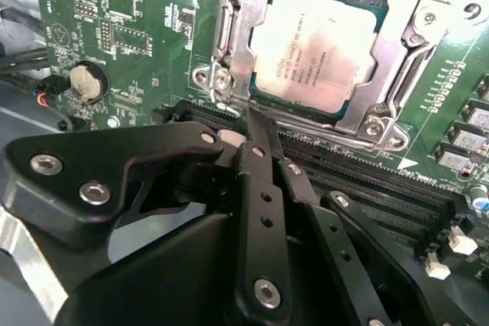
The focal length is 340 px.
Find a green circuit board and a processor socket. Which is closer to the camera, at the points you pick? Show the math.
Green circuit board: pixel (134, 14), depth: about 16.1 cm
Processor socket: pixel (311, 45), depth: about 13.2 cm
Compare the depths: 13.2 < 16.1
Closer to the camera: processor socket
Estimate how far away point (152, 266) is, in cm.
6.8
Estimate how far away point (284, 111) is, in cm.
15.4
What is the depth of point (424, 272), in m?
0.099
